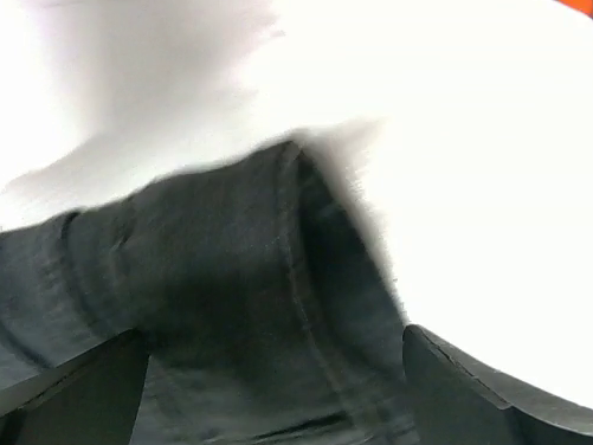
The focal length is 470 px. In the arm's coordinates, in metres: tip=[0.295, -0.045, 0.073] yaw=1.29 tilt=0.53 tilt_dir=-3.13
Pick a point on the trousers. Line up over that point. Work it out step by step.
Trousers: at (229, 297)
Where the gripper would land: (274, 336)
Gap right in the image ≈ -0.013 m
Gap up in the image ≈ 0.014 m
Image right, in the arm's axes = (cos(yaw), sin(yaw)) = (cos(1.29), sin(1.29)) = (0.277, 0.961)
Image up, in the arm's axes = (-sin(yaw), cos(yaw)) = (-0.961, 0.277)
Move = gap right × image right + gap up × image up = -0.013 × (0.277, 0.961) + 0.014 × (-0.961, 0.277) = (-0.017, -0.009) m
New position = tip + move = (0.295, -0.045) + (-0.017, -0.009) = (0.278, -0.054) m
Distance to move = √((-0.017)² + (-0.009)²) = 0.019 m
Already lined up (within 0.02 m)? 0.019 < 0.02, so yes
